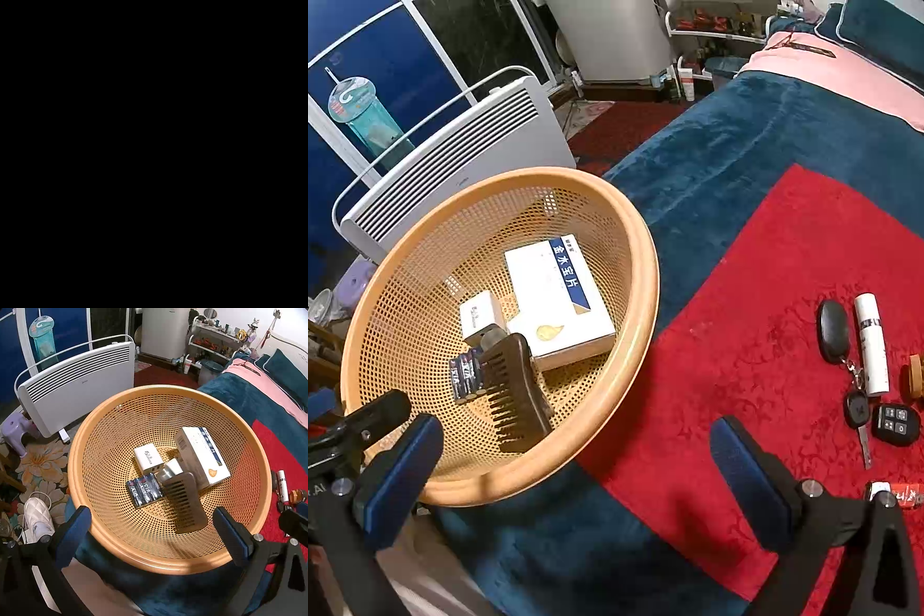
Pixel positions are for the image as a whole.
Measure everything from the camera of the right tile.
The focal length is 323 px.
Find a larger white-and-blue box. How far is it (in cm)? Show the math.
Location: (556, 303)
Endpoints: (517, 314), (598, 289)
Size in the image = √((598 − 517)² + (314 − 289)²) = 85 px
Actual size ≈ 6.3 cm
Distance from the camera = focal length × actual size / size in the image = 323 × 6.3 / 85 = 23.9 cm
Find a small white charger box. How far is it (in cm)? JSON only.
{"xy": [481, 316], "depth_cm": 29.7}
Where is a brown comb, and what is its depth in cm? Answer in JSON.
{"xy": [517, 402], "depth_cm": 24.1}
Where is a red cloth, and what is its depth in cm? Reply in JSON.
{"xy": [760, 339], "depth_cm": 22.9}
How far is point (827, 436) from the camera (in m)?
0.183
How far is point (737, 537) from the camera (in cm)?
17.1
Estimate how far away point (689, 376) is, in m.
0.234
